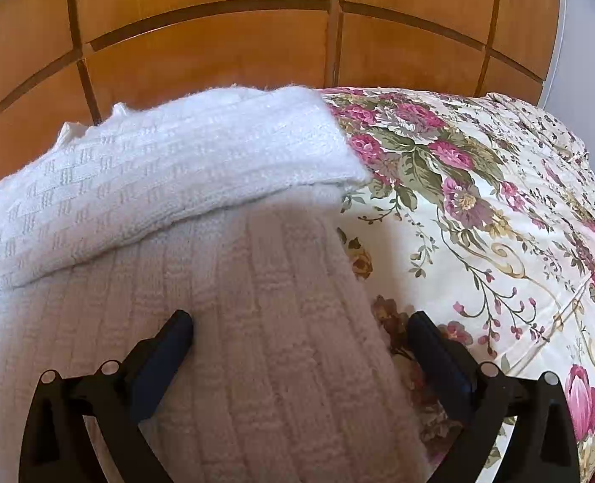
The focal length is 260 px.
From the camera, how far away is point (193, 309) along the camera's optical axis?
104 millimetres

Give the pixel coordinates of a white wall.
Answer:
(586, 45)

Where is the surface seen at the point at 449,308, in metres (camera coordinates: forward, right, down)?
(0.110, 0.075, 0.033)

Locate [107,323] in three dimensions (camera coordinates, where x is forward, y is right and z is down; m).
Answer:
(0.094, -0.090, 0.039)

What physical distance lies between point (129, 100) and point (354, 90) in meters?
0.332

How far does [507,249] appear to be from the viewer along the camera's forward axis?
13.9 cm

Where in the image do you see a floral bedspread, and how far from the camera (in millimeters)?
(489, 214), 163 millimeters

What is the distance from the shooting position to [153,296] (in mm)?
107

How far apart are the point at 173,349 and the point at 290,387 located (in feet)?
0.149

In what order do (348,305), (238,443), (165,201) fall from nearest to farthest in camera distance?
(238,443) < (348,305) < (165,201)

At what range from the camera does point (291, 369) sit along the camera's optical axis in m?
0.087

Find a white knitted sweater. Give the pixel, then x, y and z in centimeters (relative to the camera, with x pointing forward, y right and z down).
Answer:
(257,361), at (8.9, -1.5, 4.5)

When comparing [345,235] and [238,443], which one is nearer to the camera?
[238,443]

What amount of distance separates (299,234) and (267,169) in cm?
4.3

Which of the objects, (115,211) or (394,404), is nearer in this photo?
(394,404)

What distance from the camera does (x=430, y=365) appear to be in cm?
8.0

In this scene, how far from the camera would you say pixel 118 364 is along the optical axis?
0.062 meters

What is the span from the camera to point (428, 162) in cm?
19.9

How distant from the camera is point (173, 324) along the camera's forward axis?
0.290 feet

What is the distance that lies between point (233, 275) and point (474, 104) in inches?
19.27
